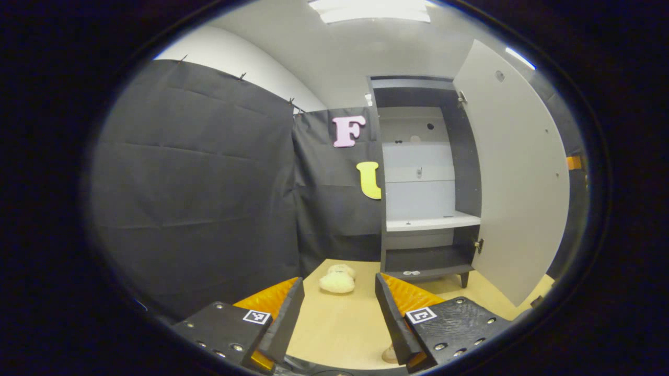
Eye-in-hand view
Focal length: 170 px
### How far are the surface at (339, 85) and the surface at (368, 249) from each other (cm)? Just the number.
292.0

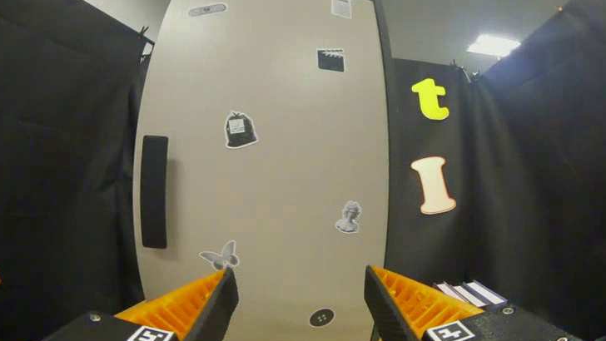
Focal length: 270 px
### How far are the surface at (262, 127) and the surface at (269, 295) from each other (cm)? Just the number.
27.1

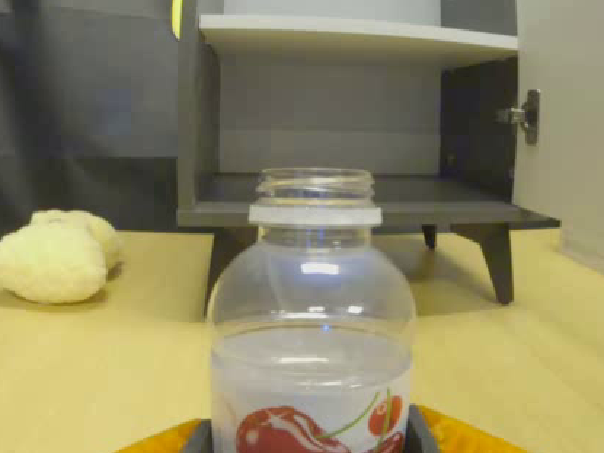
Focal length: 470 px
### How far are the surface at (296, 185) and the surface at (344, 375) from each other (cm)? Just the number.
5.8

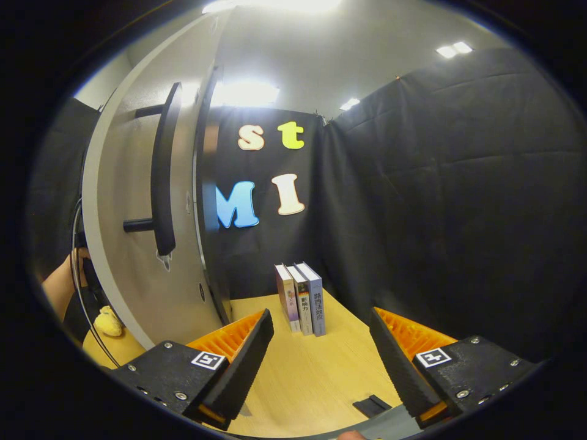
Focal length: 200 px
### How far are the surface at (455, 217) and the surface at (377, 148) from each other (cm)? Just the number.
55.7

